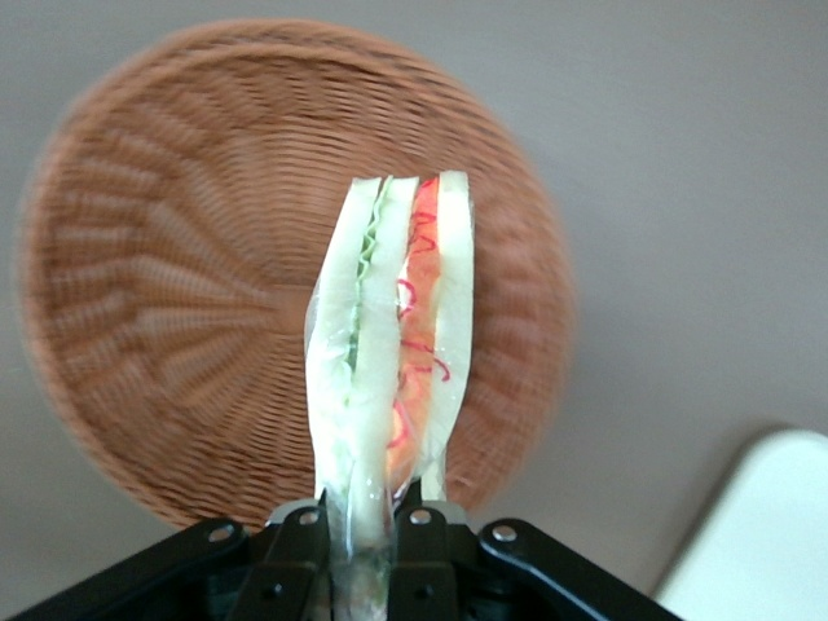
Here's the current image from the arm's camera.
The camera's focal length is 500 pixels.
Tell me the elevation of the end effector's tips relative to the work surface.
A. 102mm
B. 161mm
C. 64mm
B.

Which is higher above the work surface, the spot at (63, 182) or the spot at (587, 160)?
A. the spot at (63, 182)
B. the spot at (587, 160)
A.

